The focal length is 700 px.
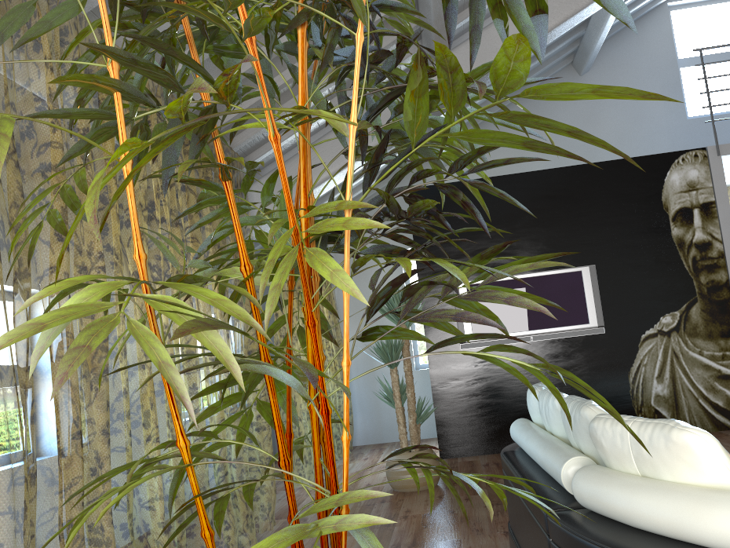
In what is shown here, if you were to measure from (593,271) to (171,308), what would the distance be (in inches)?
241

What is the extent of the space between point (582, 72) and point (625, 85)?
0.55 m

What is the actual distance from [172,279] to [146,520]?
6001 millimetres

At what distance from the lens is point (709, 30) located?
837 cm

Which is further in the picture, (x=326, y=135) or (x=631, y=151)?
(x=631, y=151)

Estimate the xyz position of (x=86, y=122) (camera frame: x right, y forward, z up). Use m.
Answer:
(-4.00, 10.11, 2.19)

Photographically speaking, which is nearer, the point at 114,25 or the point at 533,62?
the point at 114,25

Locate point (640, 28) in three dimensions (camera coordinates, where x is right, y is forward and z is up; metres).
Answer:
(3.32, 8.35, 2.96)

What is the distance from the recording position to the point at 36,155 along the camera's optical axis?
271 inches

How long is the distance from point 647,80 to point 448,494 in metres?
5.84

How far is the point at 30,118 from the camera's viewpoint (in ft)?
2.79

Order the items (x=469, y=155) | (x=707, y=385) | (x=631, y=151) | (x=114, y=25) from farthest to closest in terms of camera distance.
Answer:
(x=631, y=151) → (x=707, y=385) → (x=114, y=25) → (x=469, y=155)

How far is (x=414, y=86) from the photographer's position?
2.33 ft

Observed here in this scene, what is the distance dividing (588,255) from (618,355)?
0.96 m

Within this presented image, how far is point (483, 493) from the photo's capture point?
1060 millimetres

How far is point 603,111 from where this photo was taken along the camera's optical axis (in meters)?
8.30

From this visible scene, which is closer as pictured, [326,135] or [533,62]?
[326,135]

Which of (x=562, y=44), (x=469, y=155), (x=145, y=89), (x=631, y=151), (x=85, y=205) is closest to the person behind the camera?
(x=85, y=205)

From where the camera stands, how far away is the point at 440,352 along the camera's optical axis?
109 centimetres

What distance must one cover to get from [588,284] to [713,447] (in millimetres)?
5059

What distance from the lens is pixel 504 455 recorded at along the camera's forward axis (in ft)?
10.3

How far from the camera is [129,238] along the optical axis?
718 centimetres

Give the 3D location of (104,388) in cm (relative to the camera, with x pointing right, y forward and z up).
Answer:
(-349, 938, -153)
